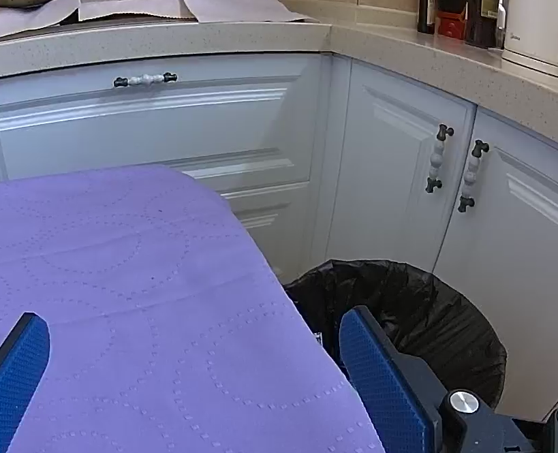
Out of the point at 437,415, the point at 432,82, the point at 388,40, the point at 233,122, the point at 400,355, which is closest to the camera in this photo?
the point at 437,415

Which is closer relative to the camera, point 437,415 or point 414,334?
point 437,415

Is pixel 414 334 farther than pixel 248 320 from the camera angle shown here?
Yes

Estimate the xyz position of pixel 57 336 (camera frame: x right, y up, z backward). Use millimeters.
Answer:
(-162, -85, -274)

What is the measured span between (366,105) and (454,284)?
0.385m

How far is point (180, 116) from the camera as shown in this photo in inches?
30.95

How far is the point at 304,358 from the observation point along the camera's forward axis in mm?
288

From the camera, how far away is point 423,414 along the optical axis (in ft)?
0.250

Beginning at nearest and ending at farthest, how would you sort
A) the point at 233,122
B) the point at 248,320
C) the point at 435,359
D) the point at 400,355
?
1. the point at 400,355
2. the point at 248,320
3. the point at 435,359
4. the point at 233,122

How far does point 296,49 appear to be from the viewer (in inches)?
31.59

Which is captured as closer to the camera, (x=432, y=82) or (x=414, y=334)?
(x=414, y=334)

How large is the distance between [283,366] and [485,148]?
1.560ft

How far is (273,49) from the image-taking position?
0.782 m

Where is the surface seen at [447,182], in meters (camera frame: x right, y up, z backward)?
(0.286, 0.068, -0.659)

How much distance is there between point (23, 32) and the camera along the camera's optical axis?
606 millimetres

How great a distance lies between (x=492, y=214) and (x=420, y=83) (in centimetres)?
24.9

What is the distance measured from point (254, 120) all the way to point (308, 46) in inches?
7.74

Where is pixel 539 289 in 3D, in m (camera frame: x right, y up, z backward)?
(0.386, -0.093, -0.521)

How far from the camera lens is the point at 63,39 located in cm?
59.4

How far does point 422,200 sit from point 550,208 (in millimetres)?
264

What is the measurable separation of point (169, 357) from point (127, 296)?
0.250 feet

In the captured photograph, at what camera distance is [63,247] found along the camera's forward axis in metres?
0.369

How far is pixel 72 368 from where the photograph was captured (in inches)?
9.95
